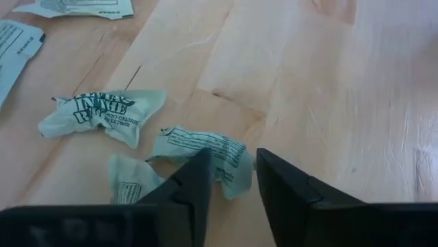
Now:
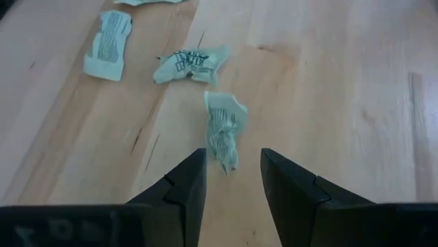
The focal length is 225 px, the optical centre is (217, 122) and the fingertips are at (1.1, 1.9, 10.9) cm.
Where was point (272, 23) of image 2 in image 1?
[238, 61]
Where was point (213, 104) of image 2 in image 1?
[122, 176]
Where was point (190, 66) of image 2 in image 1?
[104, 115]
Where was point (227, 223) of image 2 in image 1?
out of view
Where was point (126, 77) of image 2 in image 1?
[7, 124]
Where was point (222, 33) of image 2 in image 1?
[167, 69]
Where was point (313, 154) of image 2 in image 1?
out of view
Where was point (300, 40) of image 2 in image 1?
[271, 89]
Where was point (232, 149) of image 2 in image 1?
out of view
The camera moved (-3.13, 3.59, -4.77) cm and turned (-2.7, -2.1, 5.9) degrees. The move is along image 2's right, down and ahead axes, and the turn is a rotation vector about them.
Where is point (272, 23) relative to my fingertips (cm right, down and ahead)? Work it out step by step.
Same point in image 1: (238, 61)
Lens distortion: small
Corrected for the turn = (238, 61) rotated by (2.7, 2.1, -5.9) degrees = (240, 47)
Shift in x = 240 - 272 = -32 px
Pixels from centre = 240 - 217 = 23 px
Depth = (focal length * move right - pixels from centre * move ahead) / shift = (225 * (-3.13) - 23 * (-4.77)) / (-32) = (-704.25 - (-109.71)) / (-32) = -594.54 / (-32) = 18.6 cm
Right of the camera = (x - centre x) * depth / focal length = (272 - 217) * 18.6 / 225 = 4.5 cm
Down from the camera = (y - centre y) * depth / focal length = (23 - 122) * 18.6 / 225 = -8.2 cm
Offset = (right, down, depth) - fingertips = (4.5, -8.2, 18.6) - (1.1, 1.9, 10.9) = (3.4, -10.1, 7.7) cm
Between the fingers? no
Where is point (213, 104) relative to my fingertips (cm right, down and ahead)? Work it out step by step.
Same point in image 1: (122, 176)
Lens distortion: small
Corrected for the turn = (122, 176) rotated by (2.7, 2.1, -5.9) degrees = (138, 173)
Shift in x = 138 - 213 = -75 px
Pixels from centre = 138 - 217 = -79 px
Depth = (focal length * move right - pixels from centre * move ahead) / shift = (225 * (-3.13) - (-79) * (-4.77)) / (-75) = (-704.25 - 376.83) / (-75) = -1081.08 / (-75) = 14.4 cm
Right of the camera = (x - centre x) * depth / focal length = (213 - 217) * 14.4 / 225 = -0.3 cm
Down from the camera = (y - centre y) * depth / focal length = (104 - 122) * 14.4 / 225 = -1.2 cm
Offset = (right, down, depth) - fingertips = (-0.3, -1.2, 14.4) - (1.1, 1.9, 10.9) = (-1.4, -3.1, 3.5) cm
Between the fingers? no
